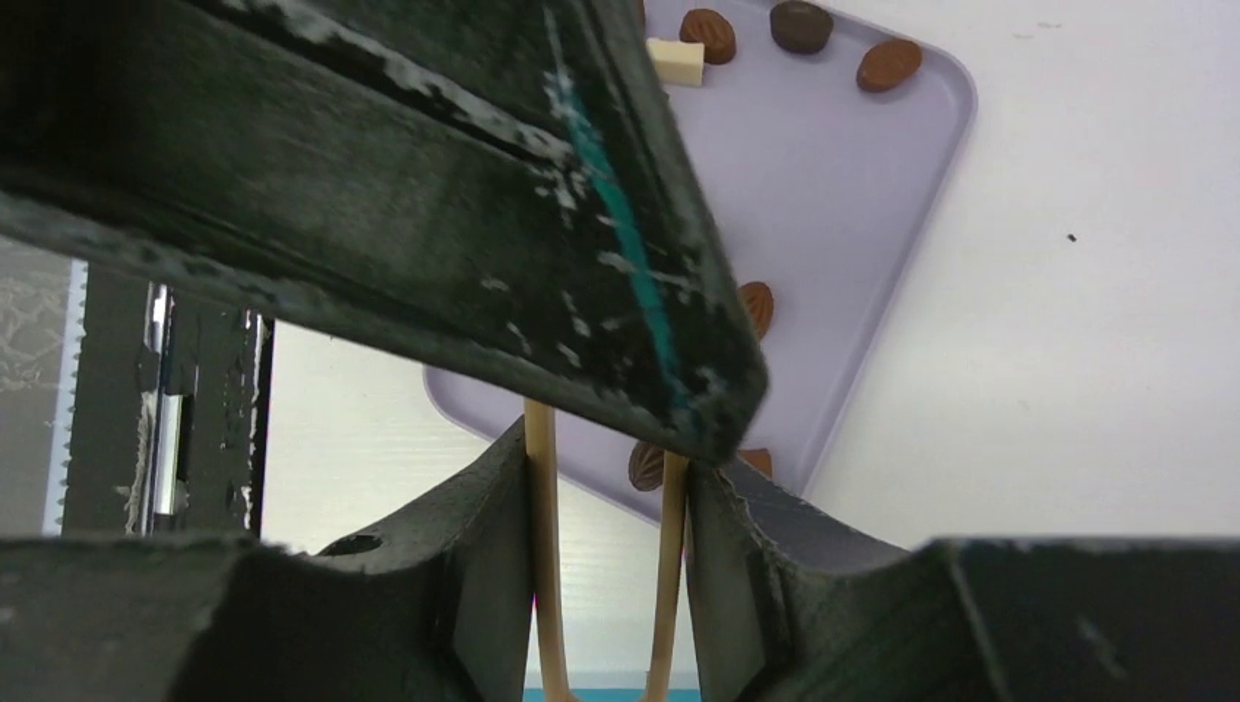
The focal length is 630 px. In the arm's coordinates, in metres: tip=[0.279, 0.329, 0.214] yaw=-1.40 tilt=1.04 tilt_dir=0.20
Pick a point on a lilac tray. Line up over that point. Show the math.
Lilac tray: pixel (819, 157)
Where the gripper would land: (610, 424)
Offset right in the image ≈ 0.107 m
Offset up in the image ≈ 0.159 m
Image right, in the arm's axes = (cos(yaw), sin(yaw)) = (cos(-1.40), sin(-1.40)) = (0.170, -0.985)
Image up, in the arm's axes = (-sin(yaw), cos(yaw)) = (0.985, 0.170)
Move = offset right × image right + offset up × image up = 0.107 × (0.170, -0.985) + 0.159 × (0.985, 0.170) = (0.175, -0.078) m
Goal = tip + move = (0.279, 0.329) + (0.175, -0.078) = (0.454, 0.251) m
Length of the move = √(0.175² + (-0.078)²) = 0.192 m
Lined up before moving (within 0.02 m)? 0.192 ≥ 0.02, so no
